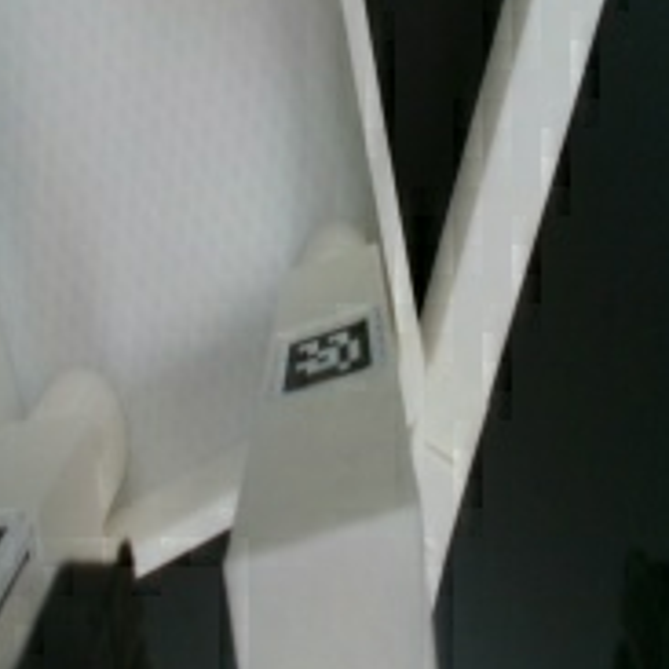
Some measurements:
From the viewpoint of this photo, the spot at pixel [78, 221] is 212 mm away.
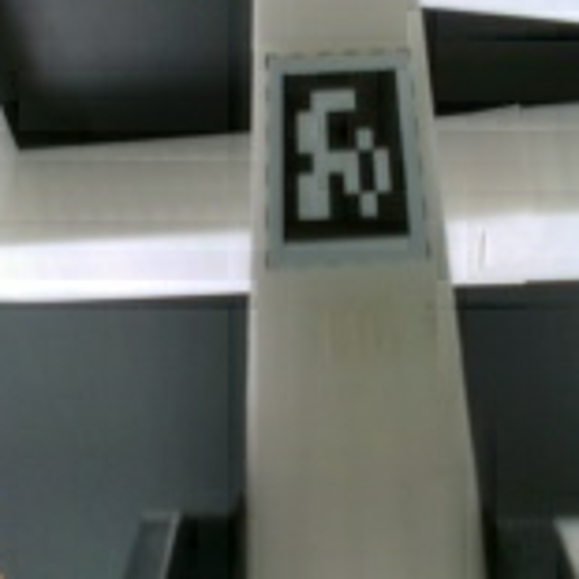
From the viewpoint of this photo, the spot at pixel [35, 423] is 362 mm away.
